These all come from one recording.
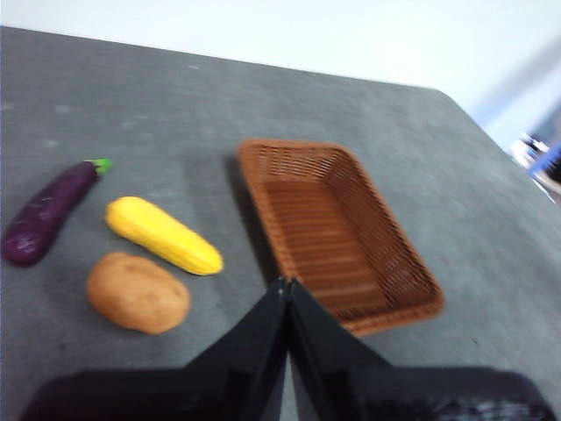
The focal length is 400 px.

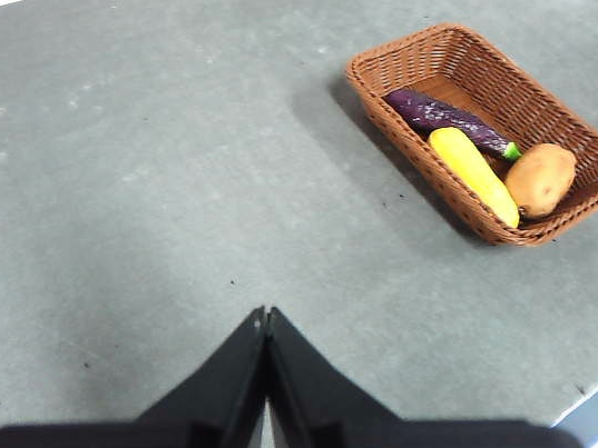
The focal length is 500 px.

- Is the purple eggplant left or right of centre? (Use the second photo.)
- Right
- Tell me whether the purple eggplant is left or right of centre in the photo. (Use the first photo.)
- Left
